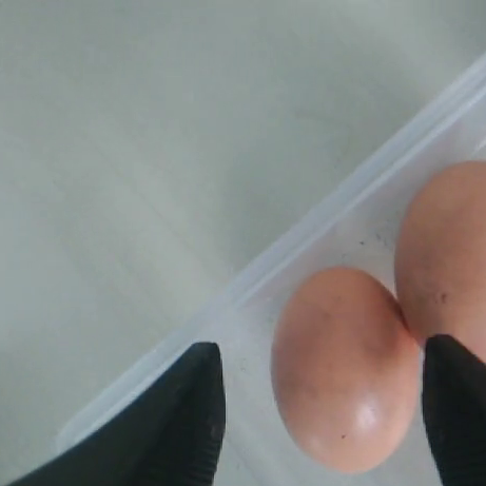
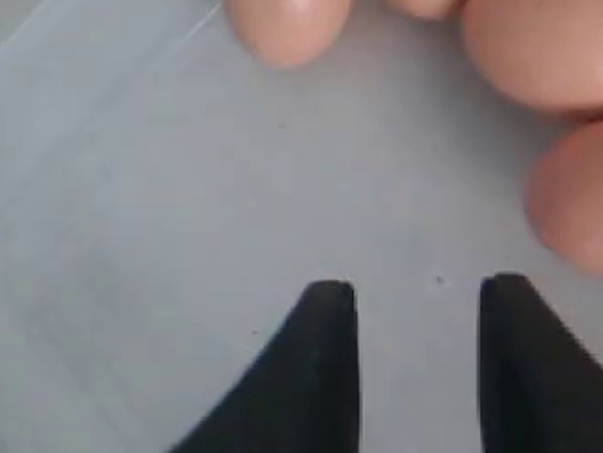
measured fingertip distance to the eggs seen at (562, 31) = 13 cm
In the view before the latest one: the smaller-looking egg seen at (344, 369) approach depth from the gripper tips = 1 cm
